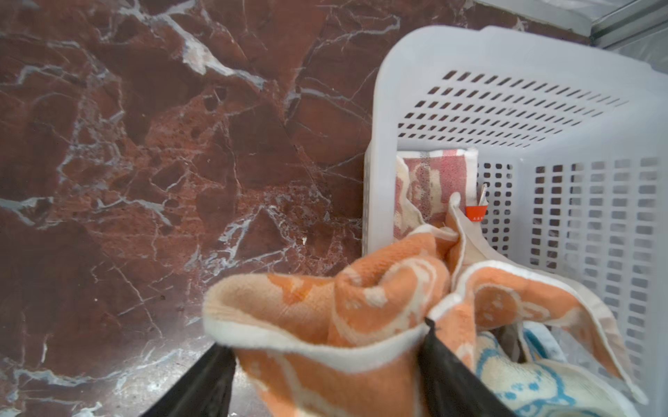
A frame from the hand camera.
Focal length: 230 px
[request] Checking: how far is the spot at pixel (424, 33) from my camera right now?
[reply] 11.9 cm
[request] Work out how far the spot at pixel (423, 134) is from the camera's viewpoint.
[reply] 21.1 cm
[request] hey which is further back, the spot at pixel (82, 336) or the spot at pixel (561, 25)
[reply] the spot at pixel (561, 25)
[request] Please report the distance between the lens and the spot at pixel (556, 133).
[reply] 22.2 cm
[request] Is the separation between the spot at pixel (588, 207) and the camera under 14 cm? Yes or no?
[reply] no
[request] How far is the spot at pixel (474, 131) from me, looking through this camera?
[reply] 21.2 cm
